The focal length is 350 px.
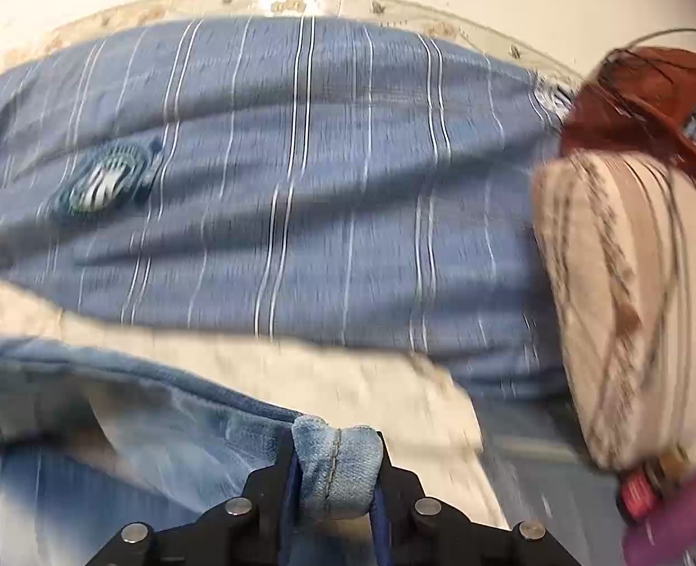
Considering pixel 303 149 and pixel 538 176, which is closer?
pixel 538 176

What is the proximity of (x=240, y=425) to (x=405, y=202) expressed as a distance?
0.295 m

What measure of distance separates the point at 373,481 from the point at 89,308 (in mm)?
392

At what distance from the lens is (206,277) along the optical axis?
1.139 feet

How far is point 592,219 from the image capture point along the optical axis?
244 millimetres

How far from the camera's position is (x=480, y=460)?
266 millimetres

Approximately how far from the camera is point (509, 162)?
14.75 inches

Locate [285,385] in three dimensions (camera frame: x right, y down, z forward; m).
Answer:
(-0.055, 0.090, 0.293)

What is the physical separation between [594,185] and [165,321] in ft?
1.438

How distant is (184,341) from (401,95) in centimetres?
36.8

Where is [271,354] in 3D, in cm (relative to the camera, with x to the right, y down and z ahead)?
(-7.5, 6.9, 32.7)

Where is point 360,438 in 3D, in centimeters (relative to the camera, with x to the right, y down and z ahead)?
(0.4, 4.6, 9.6)

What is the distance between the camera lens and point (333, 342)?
0.334 meters

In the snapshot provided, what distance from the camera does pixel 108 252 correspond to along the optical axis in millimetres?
332

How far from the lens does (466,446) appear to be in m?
0.250

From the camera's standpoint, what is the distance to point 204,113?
35.1 centimetres

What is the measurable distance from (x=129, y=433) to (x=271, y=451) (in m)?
0.079

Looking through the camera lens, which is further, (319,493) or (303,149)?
(303,149)

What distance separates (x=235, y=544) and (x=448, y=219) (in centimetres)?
37.2

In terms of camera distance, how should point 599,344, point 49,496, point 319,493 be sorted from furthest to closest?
point 599,344 > point 49,496 > point 319,493

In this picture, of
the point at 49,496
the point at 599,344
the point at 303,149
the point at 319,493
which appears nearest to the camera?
the point at 319,493

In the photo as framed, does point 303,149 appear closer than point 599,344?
No

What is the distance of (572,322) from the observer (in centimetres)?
27.8
